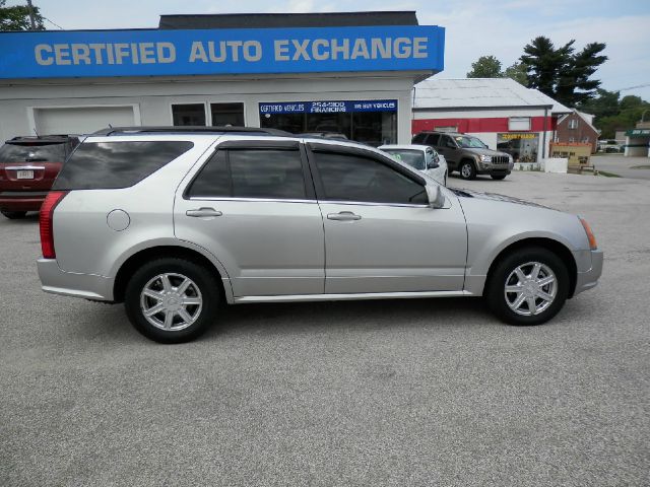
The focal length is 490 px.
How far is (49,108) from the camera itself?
1587 centimetres

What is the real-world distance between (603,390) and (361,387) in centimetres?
164

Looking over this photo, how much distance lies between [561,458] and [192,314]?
9.70 feet

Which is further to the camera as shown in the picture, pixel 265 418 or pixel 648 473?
pixel 265 418

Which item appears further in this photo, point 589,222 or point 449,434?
point 589,222

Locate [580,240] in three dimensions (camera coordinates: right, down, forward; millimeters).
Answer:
(2352, -23, 4555)

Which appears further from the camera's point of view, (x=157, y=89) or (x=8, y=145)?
(x=157, y=89)

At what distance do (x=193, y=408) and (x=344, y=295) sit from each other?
168cm

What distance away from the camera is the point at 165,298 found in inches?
165

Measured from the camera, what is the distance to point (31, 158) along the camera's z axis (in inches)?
387

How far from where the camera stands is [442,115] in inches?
1228

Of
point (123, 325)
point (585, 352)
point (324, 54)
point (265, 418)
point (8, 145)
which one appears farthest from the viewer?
point (324, 54)

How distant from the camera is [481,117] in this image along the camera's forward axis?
31.1 m

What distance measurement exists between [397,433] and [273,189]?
7.52 ft

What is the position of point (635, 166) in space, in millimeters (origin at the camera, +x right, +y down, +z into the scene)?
(24269, -5998, 38688)

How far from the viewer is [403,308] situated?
5.12m

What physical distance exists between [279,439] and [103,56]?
1532 cm

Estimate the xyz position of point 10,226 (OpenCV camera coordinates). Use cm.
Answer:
(-655, -35, 1031)

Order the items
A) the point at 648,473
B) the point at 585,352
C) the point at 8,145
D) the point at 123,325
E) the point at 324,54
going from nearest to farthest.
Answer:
the point at 648,473, the point at 585,352, the point at 123,325, the point at 8,145, the point at 324,54

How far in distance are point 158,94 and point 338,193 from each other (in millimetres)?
13509

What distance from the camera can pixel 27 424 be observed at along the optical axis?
3.05m

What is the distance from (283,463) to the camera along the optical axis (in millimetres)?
2664

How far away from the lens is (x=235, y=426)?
301 centimetres
